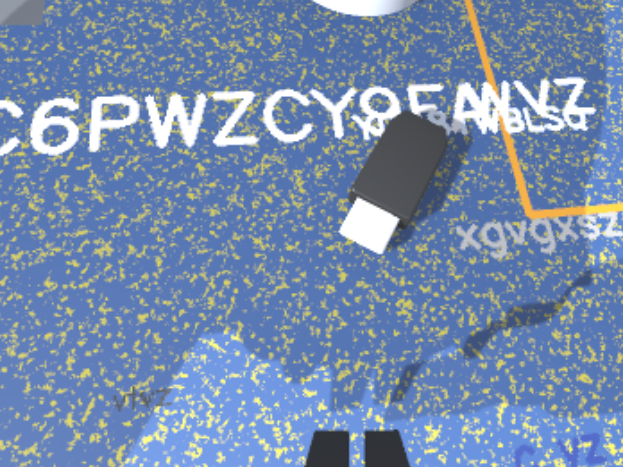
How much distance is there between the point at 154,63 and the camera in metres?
0.152

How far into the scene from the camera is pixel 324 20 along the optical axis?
162mm

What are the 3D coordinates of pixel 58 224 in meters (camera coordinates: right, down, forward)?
(-0.068, -0.003, 0.132)

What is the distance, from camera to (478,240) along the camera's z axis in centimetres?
13.5

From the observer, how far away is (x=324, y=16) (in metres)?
0.162

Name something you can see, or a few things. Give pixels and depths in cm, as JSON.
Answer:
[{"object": "plug", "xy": [394, 179], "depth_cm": 13.1}]

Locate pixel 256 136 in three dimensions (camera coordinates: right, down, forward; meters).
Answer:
(-0.016, -0.030, 0.144)

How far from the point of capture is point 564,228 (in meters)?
0.138

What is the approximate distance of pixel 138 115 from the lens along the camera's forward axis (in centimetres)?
14.5

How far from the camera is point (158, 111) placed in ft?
0.479

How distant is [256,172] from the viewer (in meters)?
0.140
